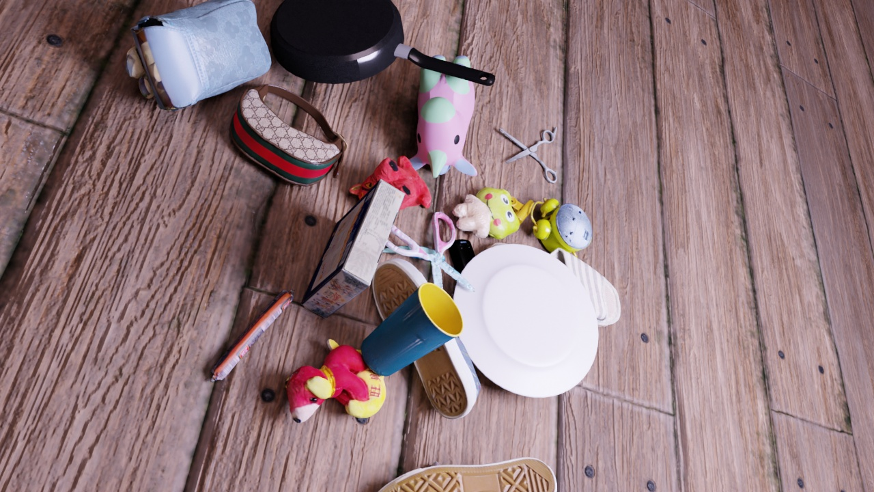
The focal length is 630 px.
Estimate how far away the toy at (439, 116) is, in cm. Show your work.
Edge pixels: (447, 75), (435, 178)
Actual size across the view ~ 16.6 cm
Apparent size = sqrt((447 - 435)**2 + (178 - 75)**2) = 104 px
Depth = focal length * actual size / apparent size = 630 * 16.6 / 104 = 100.6 cm
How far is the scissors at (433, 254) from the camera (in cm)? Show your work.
Edge pixels: (391, 228), (473, 290)
Actual size across the view ~ 15.2 cm
Apparent size = sqrt((473 - 391)**2 + (290 - 228)**2) = 103 px
Depth = focal length * actual size / apparent size = 630 * 15.2 / 103 = 93.0 cm
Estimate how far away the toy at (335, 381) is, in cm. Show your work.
Edge pixels: (285, 384), (385, 384)
Actual size across the view ~ 12.5 cm
Apparent size = 385 - 285 = 100 px
Depth = focal length * actual size / apparent size = 630 * 12.5 / 100 = 78.8 cm
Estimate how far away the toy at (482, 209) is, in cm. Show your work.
Edge pixels: (452, 212), (516, 212)
Actual size across the view ~ 10.3 cm
Apparent size = 516 - 452 = 64 px
Depth = focal length * actual size / apparent size = 630 * 10.3 / 64 = 101.4 cm
